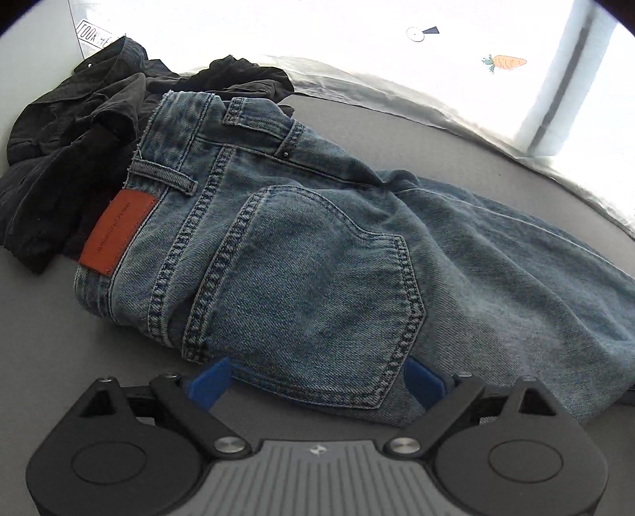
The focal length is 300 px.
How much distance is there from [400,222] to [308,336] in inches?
4.71

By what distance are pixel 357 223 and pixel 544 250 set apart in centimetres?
20.5

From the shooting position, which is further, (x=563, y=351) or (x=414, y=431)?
(x=563, y=351)

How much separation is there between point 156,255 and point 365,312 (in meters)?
0.138

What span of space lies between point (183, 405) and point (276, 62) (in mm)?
557

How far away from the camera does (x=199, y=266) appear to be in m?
0.161

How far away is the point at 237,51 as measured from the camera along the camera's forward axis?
409 millimetres

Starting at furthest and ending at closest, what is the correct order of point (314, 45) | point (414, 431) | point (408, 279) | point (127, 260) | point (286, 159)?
point (314, 45), point (286, 159), point (408, 279), point (127, 260), point (414, 431)

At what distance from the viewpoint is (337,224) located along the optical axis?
205 millimetres

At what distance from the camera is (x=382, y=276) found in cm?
19.6

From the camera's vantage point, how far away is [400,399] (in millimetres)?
162

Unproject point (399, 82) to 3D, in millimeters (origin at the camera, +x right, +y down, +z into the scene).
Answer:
(137, -344, 393)

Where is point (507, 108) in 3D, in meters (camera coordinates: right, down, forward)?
(0.305, -0.289, 0.337)

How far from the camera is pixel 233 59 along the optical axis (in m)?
0.288

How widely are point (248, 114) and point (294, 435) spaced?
23.1 centimetres

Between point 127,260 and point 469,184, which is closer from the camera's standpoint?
point 127,260

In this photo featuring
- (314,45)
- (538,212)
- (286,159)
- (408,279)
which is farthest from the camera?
(314,45)

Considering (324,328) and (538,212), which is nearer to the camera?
(324,328)

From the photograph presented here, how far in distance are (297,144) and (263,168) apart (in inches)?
1.32

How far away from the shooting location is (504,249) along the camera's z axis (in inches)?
8.98

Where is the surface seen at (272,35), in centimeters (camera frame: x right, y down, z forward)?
(-7.8, -44.4, 37.3)

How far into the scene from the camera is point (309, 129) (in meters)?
0.224

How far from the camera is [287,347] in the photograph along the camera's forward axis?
16.2 cm
